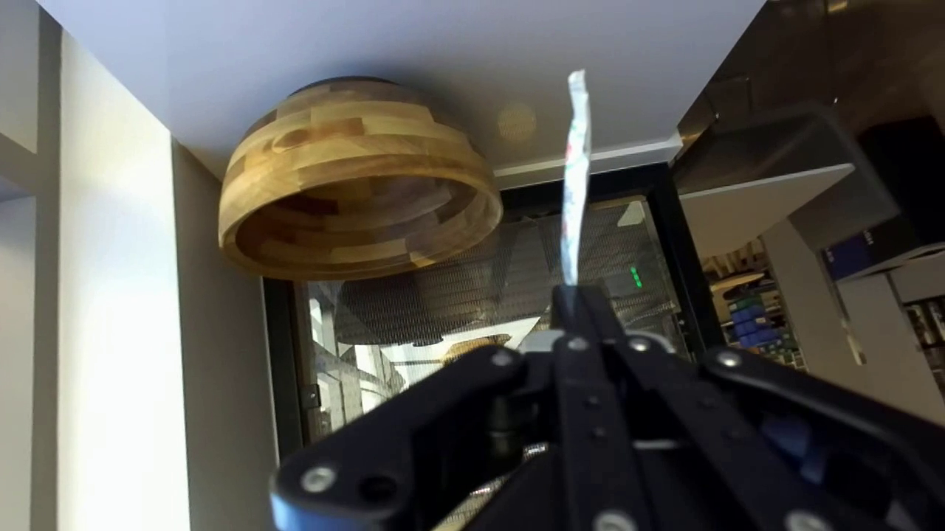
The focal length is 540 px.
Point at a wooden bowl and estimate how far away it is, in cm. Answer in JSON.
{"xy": [359, 198], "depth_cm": 67.1}
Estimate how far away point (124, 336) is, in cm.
51.7
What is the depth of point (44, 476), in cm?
47.1
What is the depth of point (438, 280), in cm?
84.3
